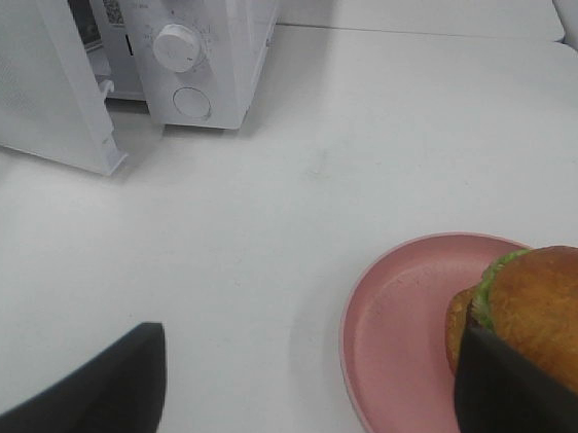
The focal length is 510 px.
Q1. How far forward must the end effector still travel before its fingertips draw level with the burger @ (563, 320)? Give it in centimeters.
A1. approximately 13.8 centimetres

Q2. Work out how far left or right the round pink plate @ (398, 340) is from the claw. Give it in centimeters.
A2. right 6.5 centimetres

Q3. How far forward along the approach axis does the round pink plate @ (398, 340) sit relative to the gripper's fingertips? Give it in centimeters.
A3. approximately 21.7 centimetres

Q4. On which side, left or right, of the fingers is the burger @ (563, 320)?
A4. right

